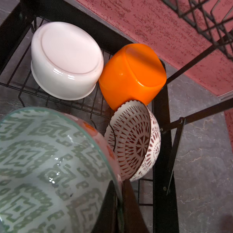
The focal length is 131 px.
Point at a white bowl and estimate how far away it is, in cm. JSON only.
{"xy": [66, 60], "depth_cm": 18.0}
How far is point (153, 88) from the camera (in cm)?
20.9
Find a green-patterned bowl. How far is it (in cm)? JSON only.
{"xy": [46, 169], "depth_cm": 13.8}
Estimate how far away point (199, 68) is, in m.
0.487
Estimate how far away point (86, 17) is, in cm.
23.8
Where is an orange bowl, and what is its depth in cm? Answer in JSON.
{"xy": [131, 74], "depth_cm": 19.6}
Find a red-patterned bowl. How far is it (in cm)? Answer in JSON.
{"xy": [134, 143], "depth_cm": 23.1}
